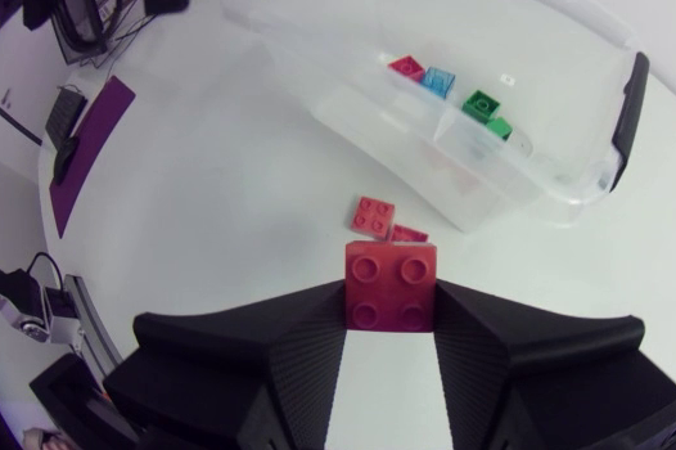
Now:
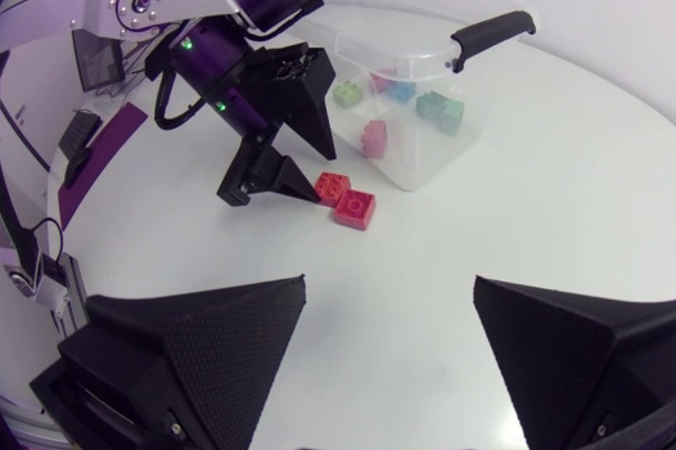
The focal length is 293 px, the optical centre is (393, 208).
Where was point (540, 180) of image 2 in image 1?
[594, 208]
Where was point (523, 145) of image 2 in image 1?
[580, 163]
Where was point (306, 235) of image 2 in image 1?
hidden
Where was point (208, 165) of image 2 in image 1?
[213, 168]
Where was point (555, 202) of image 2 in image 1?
[605, 236]
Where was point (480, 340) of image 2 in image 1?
hidden
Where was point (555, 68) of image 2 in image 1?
[608, 57]
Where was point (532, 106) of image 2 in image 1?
[589, 108]
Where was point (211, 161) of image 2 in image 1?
[216, 163]
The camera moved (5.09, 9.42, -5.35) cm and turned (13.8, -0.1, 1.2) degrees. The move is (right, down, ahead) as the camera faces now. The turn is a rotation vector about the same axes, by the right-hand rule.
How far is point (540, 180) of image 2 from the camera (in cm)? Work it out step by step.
In image 1: (594, 208)
Lens distortion: too large to triangulate
Depth ≈ 31.8 cm
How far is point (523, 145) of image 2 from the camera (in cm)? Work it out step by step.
In image 1: (580, 163)
Lens distortion: too large to triangulate
Depth ≈ 34.7 cm
